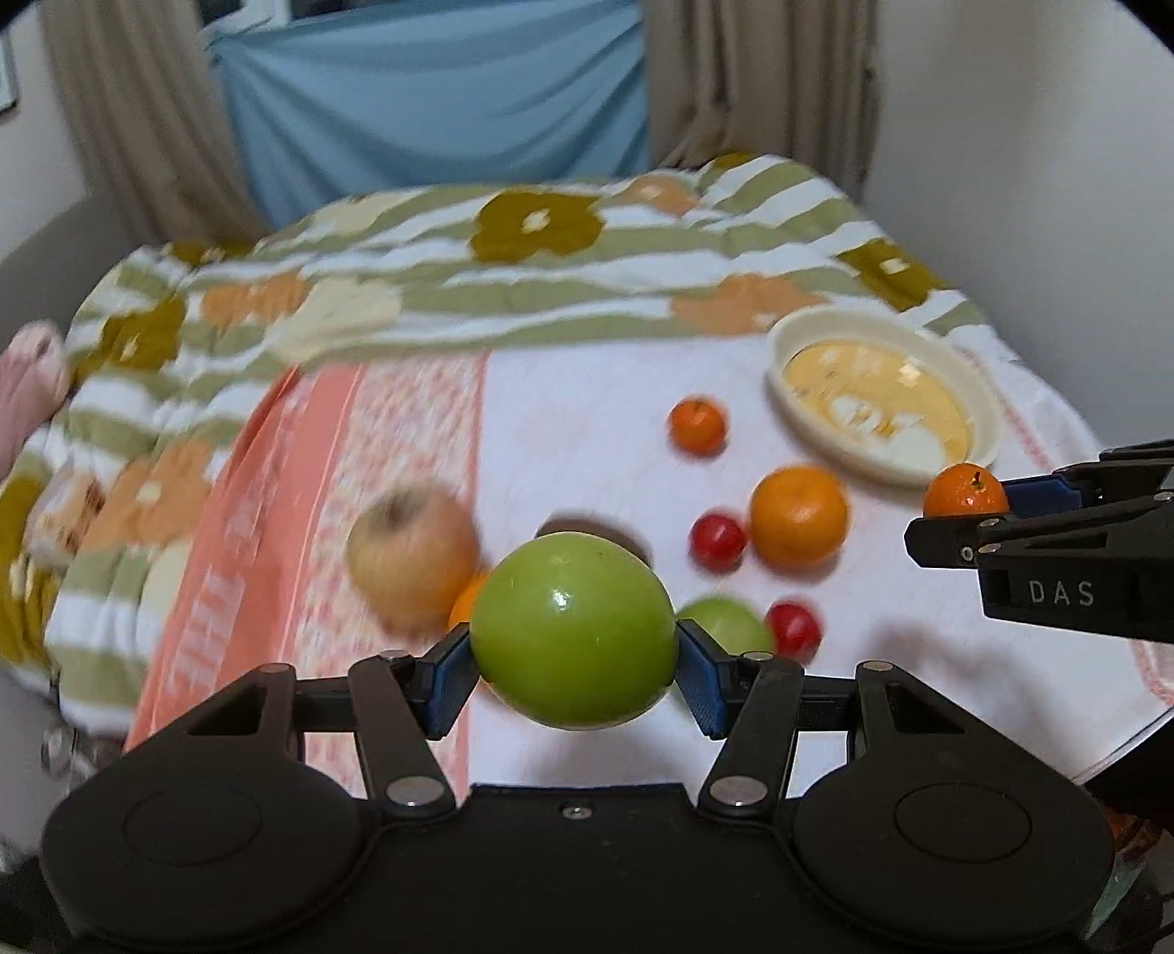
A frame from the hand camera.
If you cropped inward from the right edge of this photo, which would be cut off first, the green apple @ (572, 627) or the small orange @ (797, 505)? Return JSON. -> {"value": "the small orange"}
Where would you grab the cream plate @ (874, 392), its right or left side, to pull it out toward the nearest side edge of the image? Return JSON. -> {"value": "right"}
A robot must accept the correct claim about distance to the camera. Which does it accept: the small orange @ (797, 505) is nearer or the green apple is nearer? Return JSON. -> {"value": "the green apple is nearer"}
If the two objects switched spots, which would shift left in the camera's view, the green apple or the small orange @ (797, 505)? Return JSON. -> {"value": "the small orange"}
